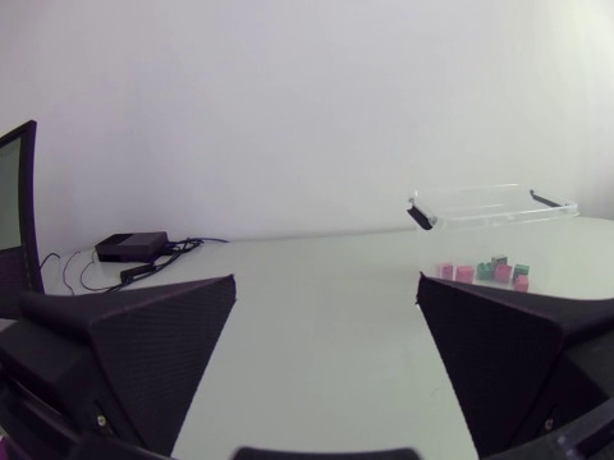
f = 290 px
### Estimate the real-world distance between the spot at pixel (466, 152) and the spot at pixel (160, 139). I need it in inches. Just the number.
36.3

### What's the depth to the spot at pixel (331, 142) (inches)? Just the number.
29.8

### does the camera sit more than 20 inches from the spot at pixel (138, 111)
Yep

### Report the depth value at the spot at pixel (248, 258). I need it in inches. Just the number.
29.0

### Roughly how far is the spot at pixel (188, 24) from the spot at pixel (256, 341) in the actual scene (inches)? Just the number.
34.0

### Which is closer to the camera if you compare the spot at pixel (256, 341) and the spot at pixel (160, 139)?
spot at pixel (256, 341)

### The spot at pixel (466, 152) — depth (inches)? Just the number.
28.8

### Give me the range from the camera to the spot at pixel (188, 24). I need it in inches. Just the number.
25.9

